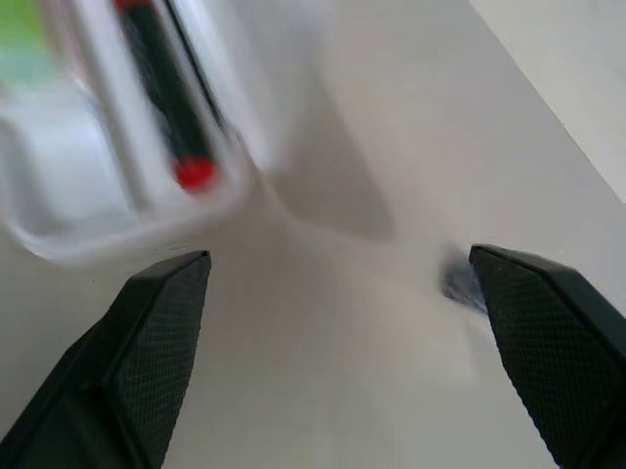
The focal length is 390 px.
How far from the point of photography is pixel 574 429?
64mm

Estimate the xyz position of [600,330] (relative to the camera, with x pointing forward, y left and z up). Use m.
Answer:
(0.060, -0.046, -0.015)

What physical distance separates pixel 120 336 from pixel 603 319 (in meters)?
0.08

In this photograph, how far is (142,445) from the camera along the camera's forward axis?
0.200 ft

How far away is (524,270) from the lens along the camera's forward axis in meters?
0.08

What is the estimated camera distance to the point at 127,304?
66mm

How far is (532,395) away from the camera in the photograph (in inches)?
2.95

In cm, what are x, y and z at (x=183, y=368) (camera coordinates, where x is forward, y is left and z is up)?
(7.9, 2.6, -2.8)

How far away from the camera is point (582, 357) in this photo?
63 millimetres

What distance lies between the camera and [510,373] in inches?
3.26

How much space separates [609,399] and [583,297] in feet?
0.06

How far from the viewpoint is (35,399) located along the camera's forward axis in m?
0.06

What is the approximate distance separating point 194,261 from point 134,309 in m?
0.03

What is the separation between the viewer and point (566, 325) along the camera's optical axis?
0.217 ft

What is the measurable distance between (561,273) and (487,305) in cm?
2.5

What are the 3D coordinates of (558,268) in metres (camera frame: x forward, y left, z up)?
(0.076, -0.050, -0.007)
